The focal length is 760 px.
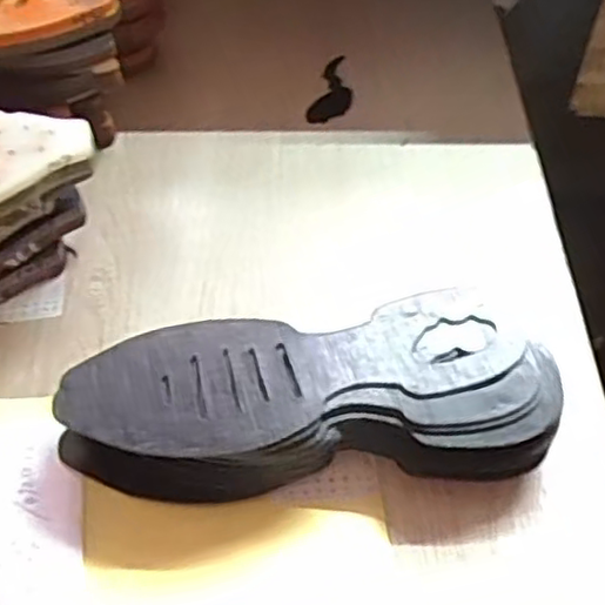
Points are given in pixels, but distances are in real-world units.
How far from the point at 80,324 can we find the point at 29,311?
4.4cm

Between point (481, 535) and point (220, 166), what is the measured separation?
1.243ft

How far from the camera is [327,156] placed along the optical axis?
26.43 inches

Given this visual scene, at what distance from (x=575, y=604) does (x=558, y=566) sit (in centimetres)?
2.1

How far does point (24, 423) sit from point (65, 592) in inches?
4.62

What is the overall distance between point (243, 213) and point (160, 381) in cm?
20.7

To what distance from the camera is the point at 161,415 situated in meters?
0.460

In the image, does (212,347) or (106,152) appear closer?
(212,347)

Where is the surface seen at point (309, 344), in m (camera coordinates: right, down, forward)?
(0.004, 0.026, 0.478)

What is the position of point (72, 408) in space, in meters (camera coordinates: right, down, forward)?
(-0.138, 0.063, 0.461)

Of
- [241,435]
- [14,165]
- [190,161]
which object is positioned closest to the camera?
[241,435]

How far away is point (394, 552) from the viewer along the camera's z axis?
45.7 centimetres

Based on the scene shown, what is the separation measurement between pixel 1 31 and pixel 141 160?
165 millimetres

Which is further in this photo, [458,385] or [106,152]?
[106,152]

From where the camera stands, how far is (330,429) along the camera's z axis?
45.5 centimetres

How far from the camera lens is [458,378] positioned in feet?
1.538

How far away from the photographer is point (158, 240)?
2.053 ft

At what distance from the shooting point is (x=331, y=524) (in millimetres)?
461

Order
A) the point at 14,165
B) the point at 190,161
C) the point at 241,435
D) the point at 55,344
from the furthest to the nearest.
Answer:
the point at 190,161
the point at 55,344
the point at 14,165
the point at 241,435

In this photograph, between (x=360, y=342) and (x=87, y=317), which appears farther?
(x=87, y=317)

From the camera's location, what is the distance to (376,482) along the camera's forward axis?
0.485 m

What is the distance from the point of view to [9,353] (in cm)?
55.8

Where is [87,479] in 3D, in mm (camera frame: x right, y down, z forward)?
(-136, 111, 486)
